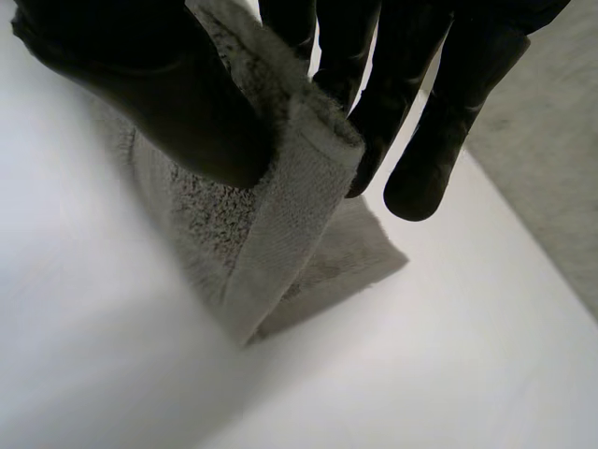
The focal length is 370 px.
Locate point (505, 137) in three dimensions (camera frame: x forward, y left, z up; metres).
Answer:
(0.635, -0.365, 0.145)

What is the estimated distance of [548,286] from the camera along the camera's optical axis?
1.809 ft

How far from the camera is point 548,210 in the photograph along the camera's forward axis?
0.607m

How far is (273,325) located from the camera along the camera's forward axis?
277 millimetres

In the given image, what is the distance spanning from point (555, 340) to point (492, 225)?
184mm

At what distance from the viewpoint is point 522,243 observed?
1.953 feet

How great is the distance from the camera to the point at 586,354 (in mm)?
506

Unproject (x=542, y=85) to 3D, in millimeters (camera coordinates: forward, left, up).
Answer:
(584, -395, 218)

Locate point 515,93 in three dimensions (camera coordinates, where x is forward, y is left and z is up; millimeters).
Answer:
(613, -369, 216)

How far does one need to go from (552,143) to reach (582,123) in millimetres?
46

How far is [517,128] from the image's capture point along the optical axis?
62.0 cm

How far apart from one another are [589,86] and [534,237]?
245 millimetres

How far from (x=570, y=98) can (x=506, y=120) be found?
0.091 m

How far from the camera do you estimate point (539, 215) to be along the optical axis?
61.9 cm

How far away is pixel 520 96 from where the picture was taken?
1.995ft

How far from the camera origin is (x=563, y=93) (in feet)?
1.857

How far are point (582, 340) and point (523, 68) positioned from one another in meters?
0.430
